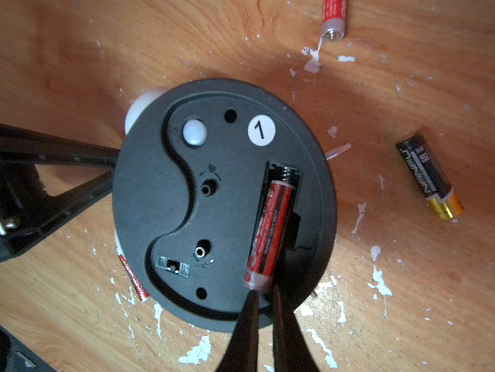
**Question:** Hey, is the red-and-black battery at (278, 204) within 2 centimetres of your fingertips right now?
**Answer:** No.

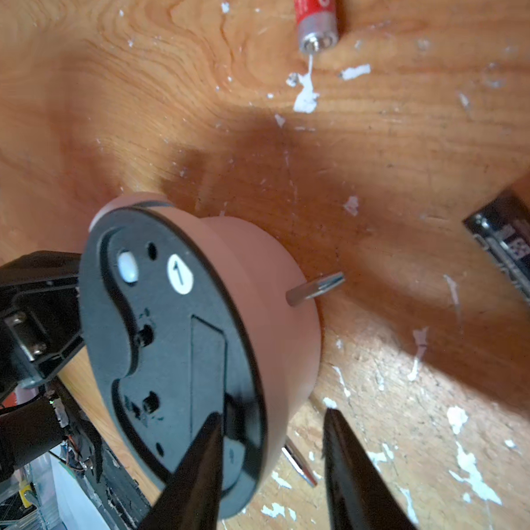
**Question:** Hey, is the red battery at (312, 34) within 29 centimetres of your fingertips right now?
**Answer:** Yes.

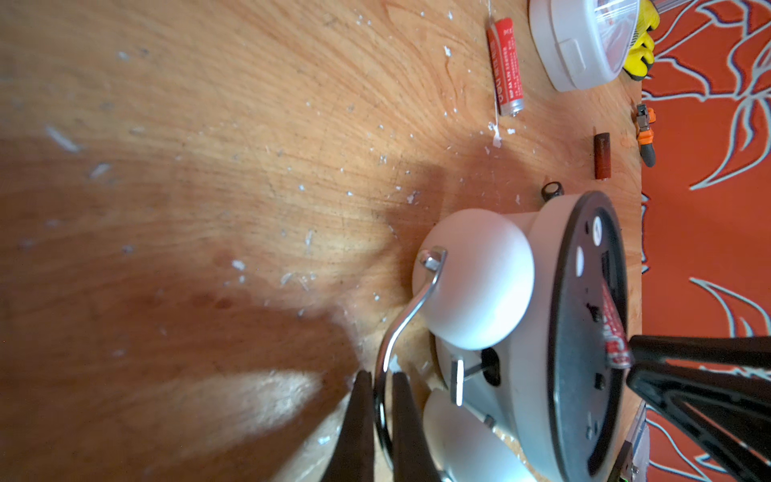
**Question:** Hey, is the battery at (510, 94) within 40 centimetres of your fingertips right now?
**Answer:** Yes.

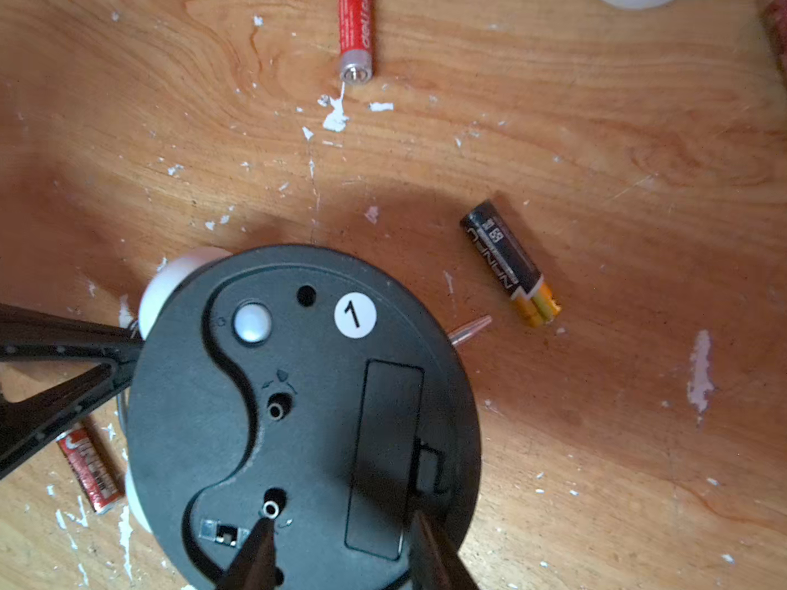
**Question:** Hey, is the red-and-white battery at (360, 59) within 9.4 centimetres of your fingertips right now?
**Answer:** No.

